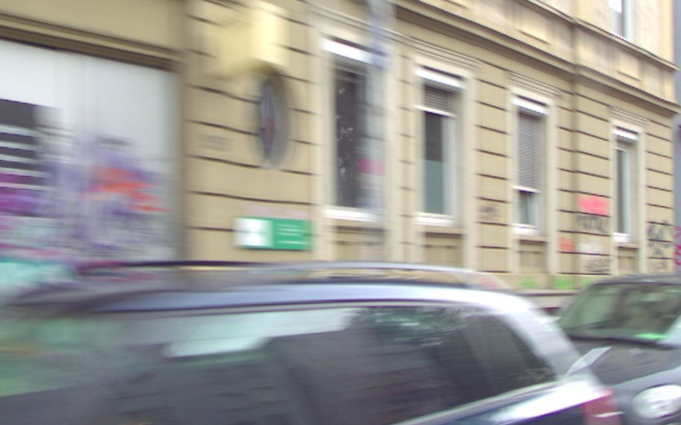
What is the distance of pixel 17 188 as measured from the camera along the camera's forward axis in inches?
223

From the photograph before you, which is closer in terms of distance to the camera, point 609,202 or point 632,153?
point 609,202

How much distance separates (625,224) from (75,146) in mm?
10684

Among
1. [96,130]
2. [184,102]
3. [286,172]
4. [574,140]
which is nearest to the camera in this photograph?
[96,130]

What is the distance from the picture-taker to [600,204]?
480 inches

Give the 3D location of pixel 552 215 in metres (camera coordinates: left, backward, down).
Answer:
(-3.24, -11.32, 0.06)

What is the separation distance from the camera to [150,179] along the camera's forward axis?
6528 millimetres

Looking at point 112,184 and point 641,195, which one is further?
point 641,195

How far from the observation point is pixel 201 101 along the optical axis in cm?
672

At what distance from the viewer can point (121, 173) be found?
20.8ft

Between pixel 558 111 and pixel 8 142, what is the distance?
27.6ft

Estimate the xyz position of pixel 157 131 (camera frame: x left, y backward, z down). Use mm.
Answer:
(1703, -6648, -718)

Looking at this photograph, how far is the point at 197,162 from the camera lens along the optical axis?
663cm

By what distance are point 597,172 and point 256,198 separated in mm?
7137

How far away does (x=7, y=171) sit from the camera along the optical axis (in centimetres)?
564

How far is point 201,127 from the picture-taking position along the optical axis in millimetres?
6681

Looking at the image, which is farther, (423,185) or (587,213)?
(587,213)

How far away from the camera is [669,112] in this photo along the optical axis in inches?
564

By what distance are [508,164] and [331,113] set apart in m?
3.45

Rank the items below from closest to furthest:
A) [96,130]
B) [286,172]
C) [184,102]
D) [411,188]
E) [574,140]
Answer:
1. [96,130]
2. [184,102]
3. [286,172]
4. [411,188]
5. [574,140]

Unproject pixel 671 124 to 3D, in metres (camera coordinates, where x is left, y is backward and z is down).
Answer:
(-7.57, -17.22, -1.91)

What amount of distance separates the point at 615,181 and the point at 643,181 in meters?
1.18

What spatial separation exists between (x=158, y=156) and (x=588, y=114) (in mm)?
7931
